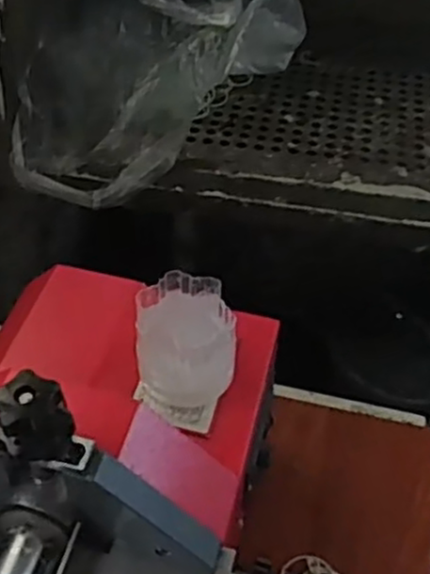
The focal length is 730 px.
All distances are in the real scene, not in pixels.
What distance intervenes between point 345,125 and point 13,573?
2.444 feet

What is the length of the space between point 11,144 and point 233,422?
467 millimetres

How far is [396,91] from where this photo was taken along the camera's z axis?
1069mm

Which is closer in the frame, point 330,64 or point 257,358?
point 257,358

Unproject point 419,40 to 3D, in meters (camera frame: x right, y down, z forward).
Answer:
(0.308, -0.372, 1.100)

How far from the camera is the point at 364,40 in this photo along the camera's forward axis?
1125 millimetres

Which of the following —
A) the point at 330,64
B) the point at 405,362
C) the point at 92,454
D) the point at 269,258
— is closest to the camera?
the point at 92,454

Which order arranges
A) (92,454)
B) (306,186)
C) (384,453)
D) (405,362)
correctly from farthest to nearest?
(405,362)
(306,186)
(384,453)
(92,454)

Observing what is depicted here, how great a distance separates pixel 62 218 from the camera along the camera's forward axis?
59.49 inches

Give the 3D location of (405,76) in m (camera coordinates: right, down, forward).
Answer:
(0.285, -0.316, 1.096)

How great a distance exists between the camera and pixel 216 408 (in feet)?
1.828

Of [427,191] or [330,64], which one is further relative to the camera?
[330,64]

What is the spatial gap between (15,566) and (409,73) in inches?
36.07

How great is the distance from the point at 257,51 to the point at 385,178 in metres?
0.231

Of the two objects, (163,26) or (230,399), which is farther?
(163,26)

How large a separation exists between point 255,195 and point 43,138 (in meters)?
0.264

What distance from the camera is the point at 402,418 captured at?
0.783 m

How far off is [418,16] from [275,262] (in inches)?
22.69

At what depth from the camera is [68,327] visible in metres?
0.587

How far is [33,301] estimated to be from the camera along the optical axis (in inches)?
24.57

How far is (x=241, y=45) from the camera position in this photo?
0.780 metres

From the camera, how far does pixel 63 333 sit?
584mm

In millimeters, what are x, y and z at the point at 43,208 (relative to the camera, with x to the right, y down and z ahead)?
(-359, -165, 1514)
